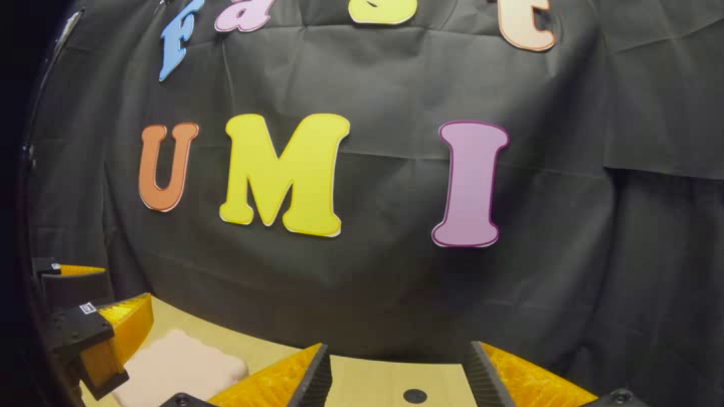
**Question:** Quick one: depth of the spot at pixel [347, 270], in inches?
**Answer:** 30.8

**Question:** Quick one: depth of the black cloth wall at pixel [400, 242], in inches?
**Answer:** 30.0

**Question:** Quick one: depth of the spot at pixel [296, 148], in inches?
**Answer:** 31.2

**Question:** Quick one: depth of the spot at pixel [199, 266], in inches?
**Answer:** 34.6

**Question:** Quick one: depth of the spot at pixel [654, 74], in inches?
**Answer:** 21.6

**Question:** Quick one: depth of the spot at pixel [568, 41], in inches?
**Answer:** 27.6

